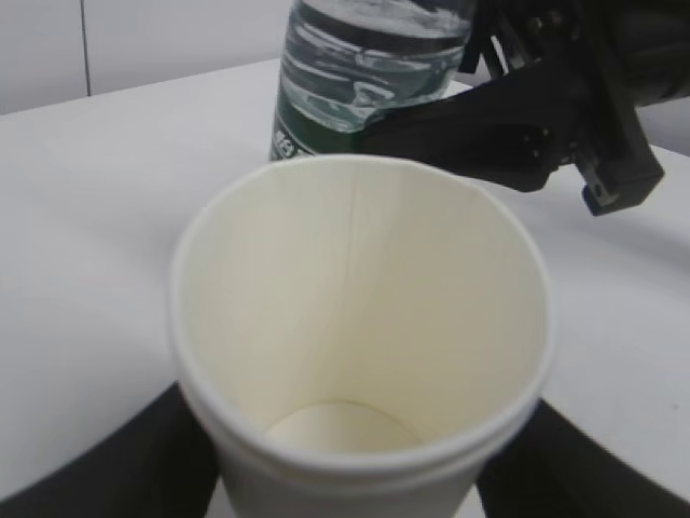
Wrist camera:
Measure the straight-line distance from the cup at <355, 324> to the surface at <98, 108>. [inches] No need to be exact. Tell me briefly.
The straight-line distance between the cup at <355, 324> and the surface at <98, 108> is 14 inches.

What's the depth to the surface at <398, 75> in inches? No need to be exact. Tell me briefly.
From where the picture was taken, the surface at <398, 75> is about 7 inches away.

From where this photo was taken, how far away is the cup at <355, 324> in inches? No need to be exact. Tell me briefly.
Looking through the camera, the cup at <355, 324> is about 5 inches away.

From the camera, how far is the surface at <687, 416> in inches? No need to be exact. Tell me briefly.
Measured from the camera, the surface at <687, 416> is 9 inches away.

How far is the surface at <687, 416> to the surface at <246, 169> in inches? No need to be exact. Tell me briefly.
Measured in 3D, the distance from the surface at <687, 416> to the surface at <246, 169> is 11 inches.

